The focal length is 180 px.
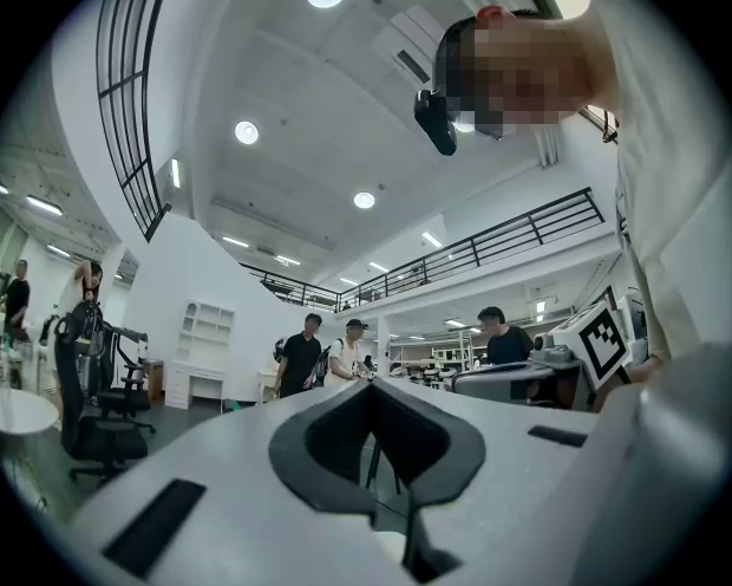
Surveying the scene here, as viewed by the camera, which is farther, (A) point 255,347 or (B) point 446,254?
(B) point 446,254

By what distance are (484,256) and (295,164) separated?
5364 millimetres

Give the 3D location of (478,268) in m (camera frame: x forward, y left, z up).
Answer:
(3.172, -2.219, 0.477)

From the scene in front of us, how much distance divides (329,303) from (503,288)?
5814 mm

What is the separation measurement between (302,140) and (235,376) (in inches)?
223.27

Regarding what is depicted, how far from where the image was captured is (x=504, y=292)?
3076mm

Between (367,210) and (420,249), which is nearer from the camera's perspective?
(367,210)

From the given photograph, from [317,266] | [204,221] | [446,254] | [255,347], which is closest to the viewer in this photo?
[255,347]

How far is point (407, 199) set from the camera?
200.21 inches

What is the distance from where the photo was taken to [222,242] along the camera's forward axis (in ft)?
22.842

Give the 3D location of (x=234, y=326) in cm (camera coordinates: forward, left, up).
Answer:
(314.7, 269.0, -69.1)

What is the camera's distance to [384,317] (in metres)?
4.916

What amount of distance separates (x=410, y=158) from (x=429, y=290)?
11.321 ft

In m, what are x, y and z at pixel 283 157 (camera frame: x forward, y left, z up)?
(3.968, 2.251, 3.722)

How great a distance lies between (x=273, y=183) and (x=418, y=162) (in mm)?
4370

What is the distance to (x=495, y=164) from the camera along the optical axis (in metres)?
3.316

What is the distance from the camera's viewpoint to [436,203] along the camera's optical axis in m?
4.915

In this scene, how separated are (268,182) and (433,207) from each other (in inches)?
206.80

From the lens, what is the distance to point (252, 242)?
23.924ft

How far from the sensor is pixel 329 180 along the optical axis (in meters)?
4.739

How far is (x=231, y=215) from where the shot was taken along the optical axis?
18.988ft

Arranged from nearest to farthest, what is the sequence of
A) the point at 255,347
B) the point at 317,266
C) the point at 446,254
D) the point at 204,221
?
the point at 255,347 → the point at 446,254 → the point at 204,221 → the point at 317,266

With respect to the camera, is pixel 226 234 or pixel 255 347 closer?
pixel 255 347
